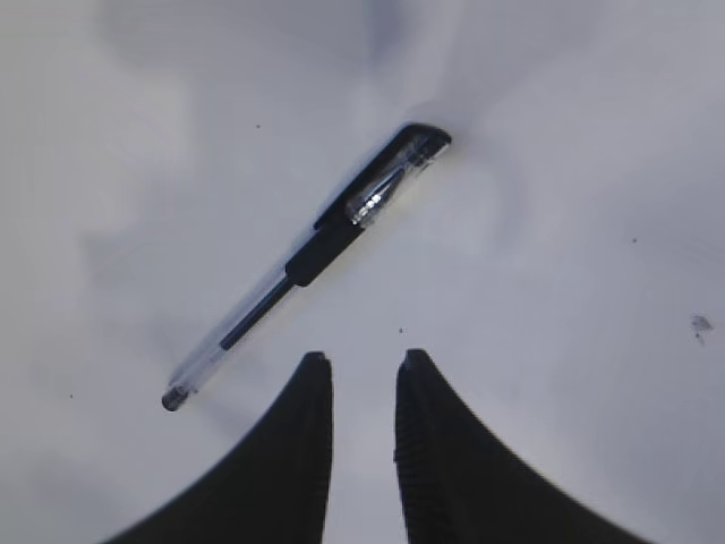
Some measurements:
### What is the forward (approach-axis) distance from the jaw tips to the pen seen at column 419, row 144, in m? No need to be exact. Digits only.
0.05

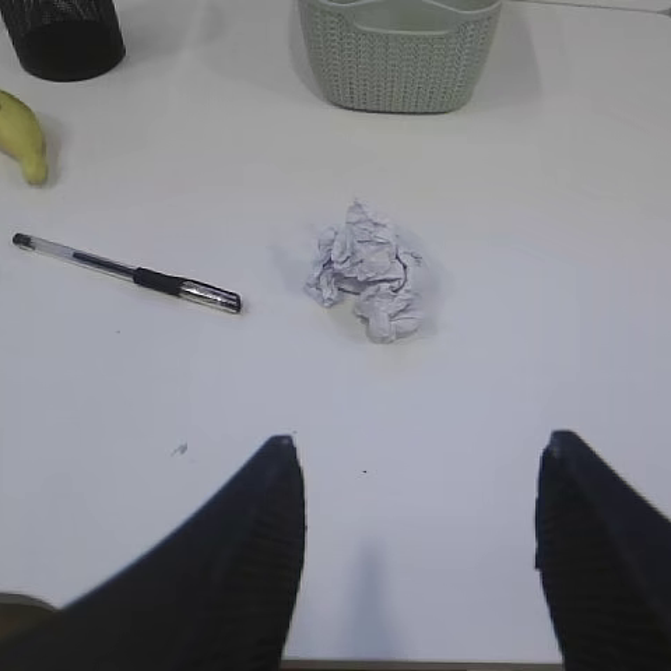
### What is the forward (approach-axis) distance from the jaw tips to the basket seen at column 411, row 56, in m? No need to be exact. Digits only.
0.43

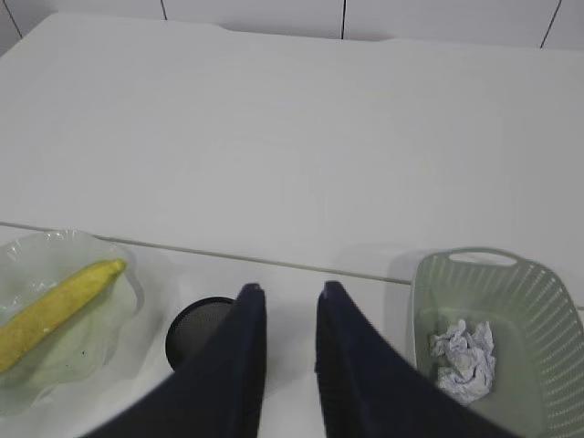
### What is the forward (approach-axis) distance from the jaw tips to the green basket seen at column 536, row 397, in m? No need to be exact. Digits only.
0.23

